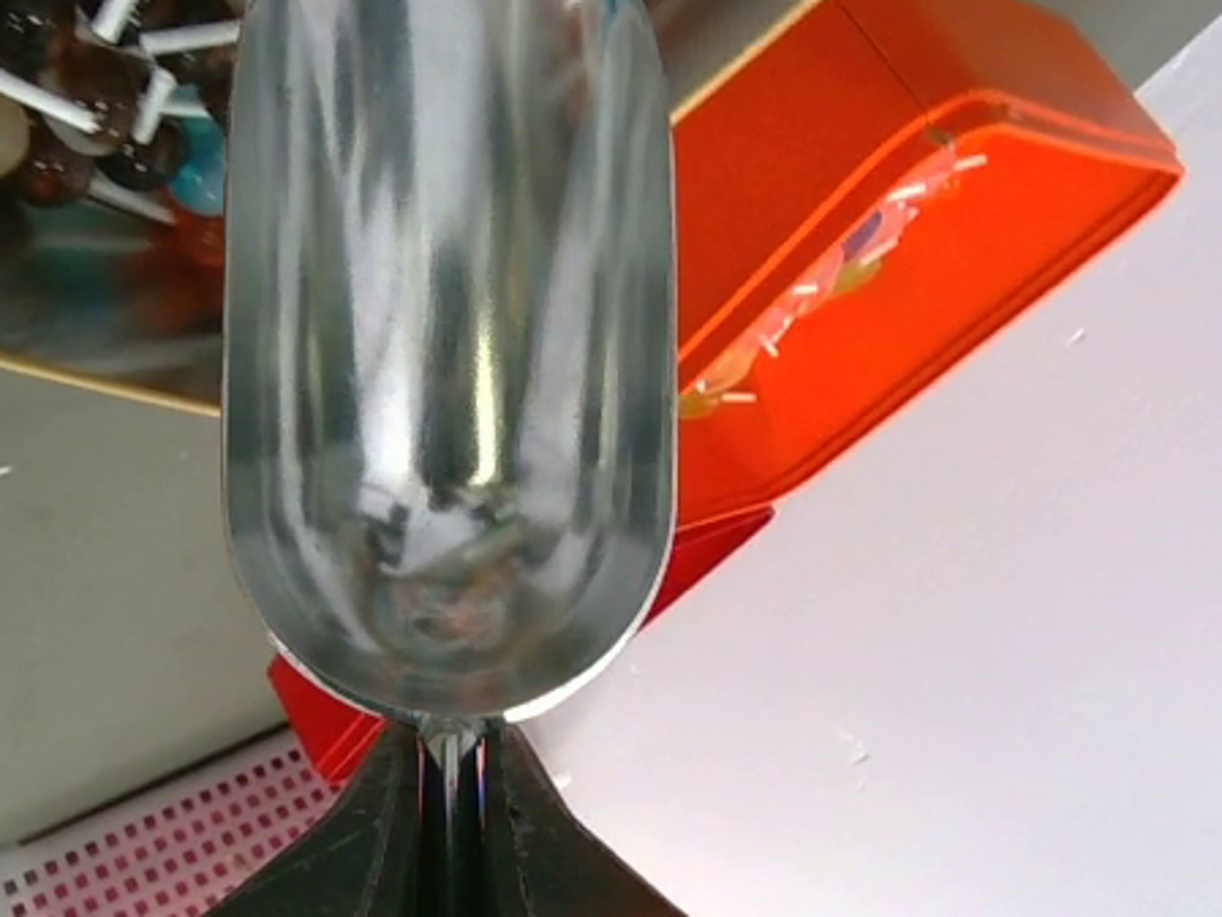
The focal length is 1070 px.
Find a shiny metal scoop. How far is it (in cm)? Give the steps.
Position in the image: (450, 385)
Opposite edges: (227, 331), (673, 331)
Size in the image = 673 - 227 = 446 px
Actual size ≈ 5.3 cm
Distance from the camera = focal length × actual size / size in the image = 1070 × 5.3 / 446 = 12.7 cm
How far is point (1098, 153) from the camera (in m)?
0.262
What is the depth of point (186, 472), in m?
0.301
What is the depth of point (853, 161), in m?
0.220
